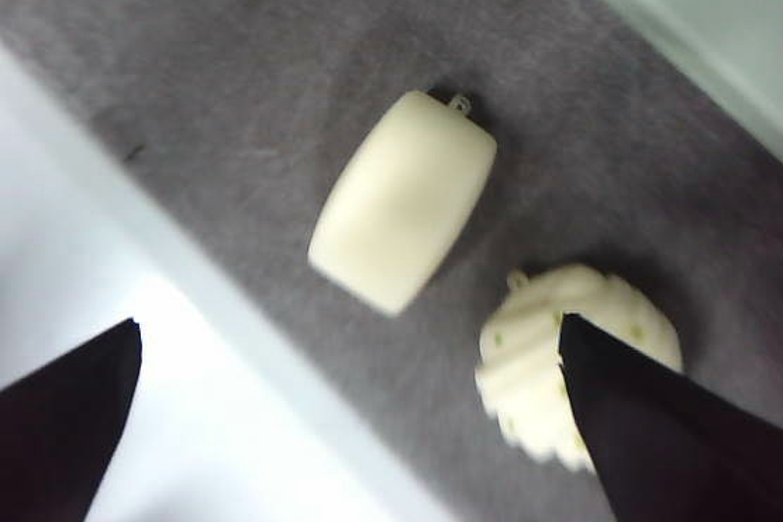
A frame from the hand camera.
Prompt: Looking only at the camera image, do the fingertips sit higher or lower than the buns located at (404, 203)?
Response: lower

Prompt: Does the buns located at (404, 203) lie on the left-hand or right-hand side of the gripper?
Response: right

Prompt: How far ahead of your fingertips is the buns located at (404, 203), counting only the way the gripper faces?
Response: 5.6 cm

